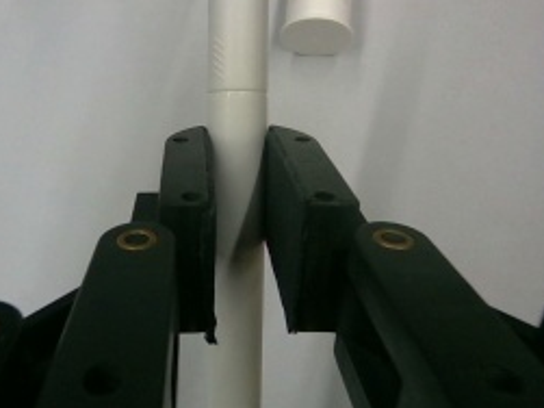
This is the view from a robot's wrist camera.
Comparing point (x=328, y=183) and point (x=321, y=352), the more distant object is point (x=321, y=352).
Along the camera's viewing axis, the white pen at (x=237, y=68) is 88 mm out.
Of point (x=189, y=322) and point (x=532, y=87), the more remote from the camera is point (x=532, y=87).
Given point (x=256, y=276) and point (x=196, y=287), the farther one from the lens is point (x=256, y=276).
